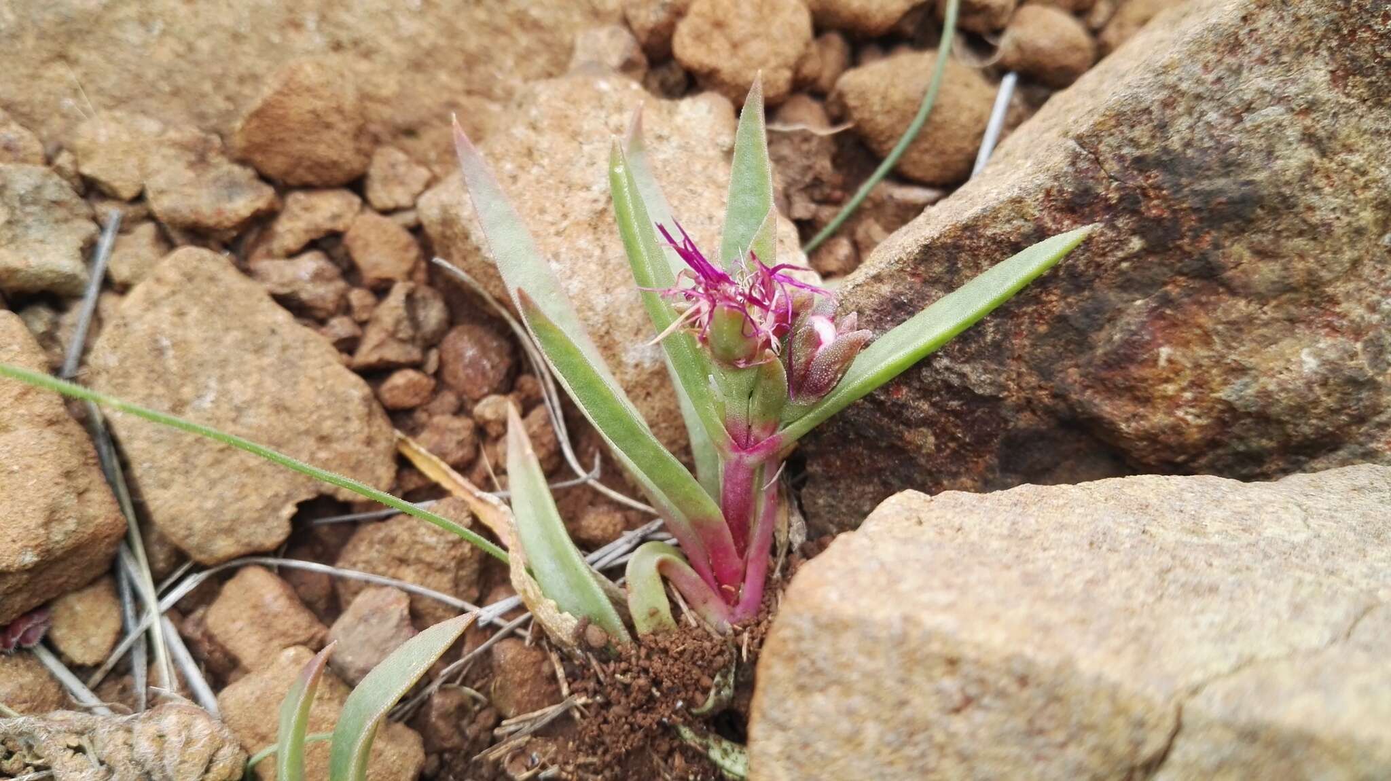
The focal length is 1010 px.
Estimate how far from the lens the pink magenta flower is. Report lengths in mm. 131
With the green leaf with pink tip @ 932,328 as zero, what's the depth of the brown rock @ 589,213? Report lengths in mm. 46
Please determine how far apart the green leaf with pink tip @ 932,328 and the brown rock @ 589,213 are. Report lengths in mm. 73
